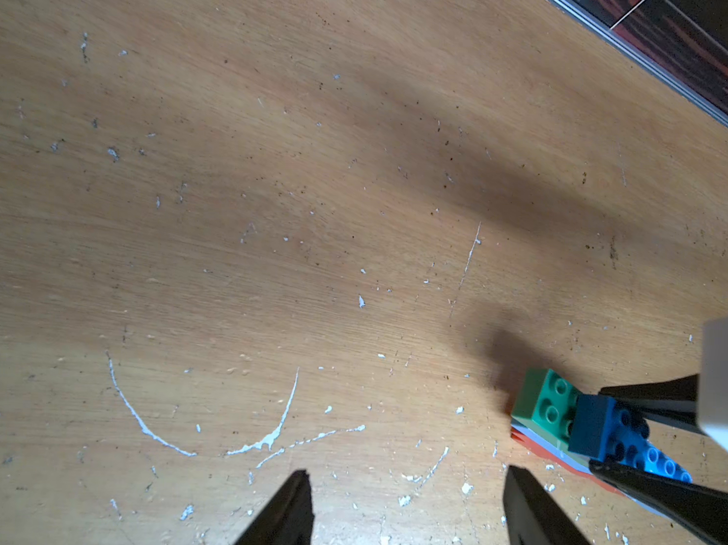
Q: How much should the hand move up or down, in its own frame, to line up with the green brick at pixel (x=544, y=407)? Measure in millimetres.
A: Move 61 mm down.
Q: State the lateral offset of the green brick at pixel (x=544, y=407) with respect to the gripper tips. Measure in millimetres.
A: Around 88 mm to the right.
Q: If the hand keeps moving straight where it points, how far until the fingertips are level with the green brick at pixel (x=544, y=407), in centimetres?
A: 9.1 cm in the pointing direction.
